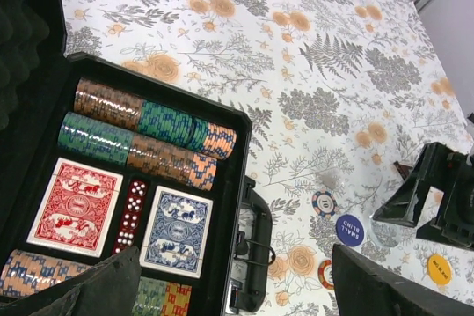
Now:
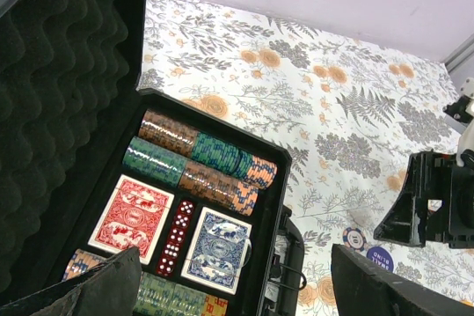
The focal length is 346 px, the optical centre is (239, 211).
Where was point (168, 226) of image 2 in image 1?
[119, 212]
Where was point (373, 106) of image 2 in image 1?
[339, 56]
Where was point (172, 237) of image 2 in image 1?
[125, 223]
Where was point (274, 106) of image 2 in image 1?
[231, 63]
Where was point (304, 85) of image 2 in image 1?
[263, 36]
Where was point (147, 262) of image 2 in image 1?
[98, 255]
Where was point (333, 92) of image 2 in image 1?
[296, 42]
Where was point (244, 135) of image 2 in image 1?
[198, 100]
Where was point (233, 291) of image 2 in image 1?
[197, 275]
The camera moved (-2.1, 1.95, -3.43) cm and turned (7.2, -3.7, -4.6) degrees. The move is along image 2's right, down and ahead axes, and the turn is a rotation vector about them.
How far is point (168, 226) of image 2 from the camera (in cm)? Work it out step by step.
Same point in image 1: (119, 212)
Lens distortion: small
Corrected for the turn = (119, 212) rotated by (-7.2, 3.7, 4.6) degrees = (141, 247)
Parallax in x = 141 - 168 = -27 px
Pixels from centre = 141 - 239 = -98 px
Depth = (focal length * move right - pixels from centre * move ahead) / parallax = (346 * (-2.1) - (-98) * (-3.43)) / (-27) = (-726.6 - 336.14) / (-27) = -1062.74 / (-27) = 39.4 cm
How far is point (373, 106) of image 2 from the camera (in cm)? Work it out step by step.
Same point in image 1: (339, 56)
Lens distortion: small
Corrected for the turn = (339, 56) rotated by (-7.2, 3.7, 4.6) degrees = (369, 112)
Parallax in y = 112 - 106 = 6 px, too small to triangulate
Estimated depth ≈ 66.5 cm
